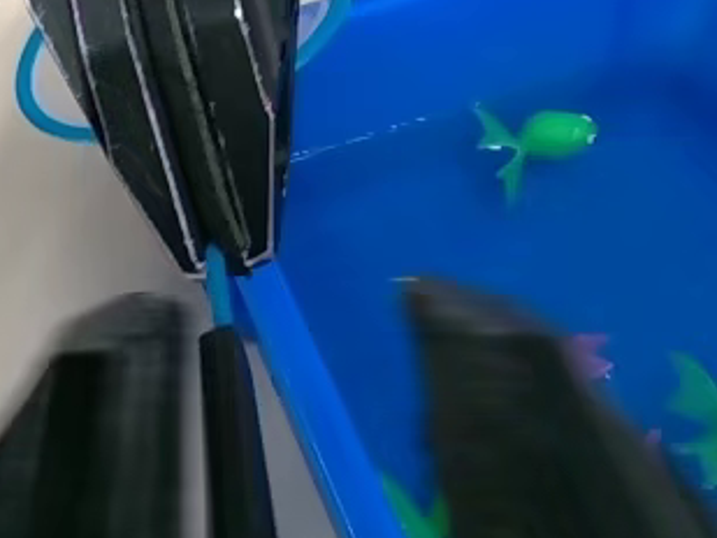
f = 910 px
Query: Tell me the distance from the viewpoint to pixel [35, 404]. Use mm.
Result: 73
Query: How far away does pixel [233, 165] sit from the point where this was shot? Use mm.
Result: 109
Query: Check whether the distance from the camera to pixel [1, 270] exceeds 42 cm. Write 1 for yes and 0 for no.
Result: 0
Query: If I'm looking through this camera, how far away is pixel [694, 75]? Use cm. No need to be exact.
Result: 33
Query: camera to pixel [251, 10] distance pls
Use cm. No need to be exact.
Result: 11
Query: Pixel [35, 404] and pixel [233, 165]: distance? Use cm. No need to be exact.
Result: 4
